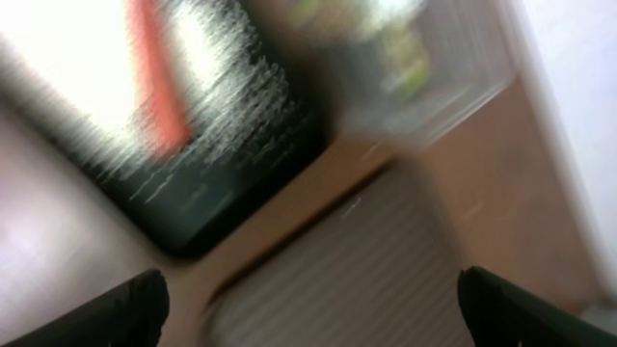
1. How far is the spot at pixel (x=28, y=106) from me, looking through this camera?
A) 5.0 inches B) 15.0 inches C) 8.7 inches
C
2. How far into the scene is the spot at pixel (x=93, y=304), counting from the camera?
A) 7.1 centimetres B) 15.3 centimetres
A
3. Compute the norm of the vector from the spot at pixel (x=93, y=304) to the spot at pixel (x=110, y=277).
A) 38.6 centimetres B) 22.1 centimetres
B
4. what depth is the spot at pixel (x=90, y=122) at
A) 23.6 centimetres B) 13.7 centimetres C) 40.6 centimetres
A
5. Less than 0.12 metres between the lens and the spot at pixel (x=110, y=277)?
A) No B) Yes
A
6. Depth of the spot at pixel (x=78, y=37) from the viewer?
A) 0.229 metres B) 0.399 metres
A
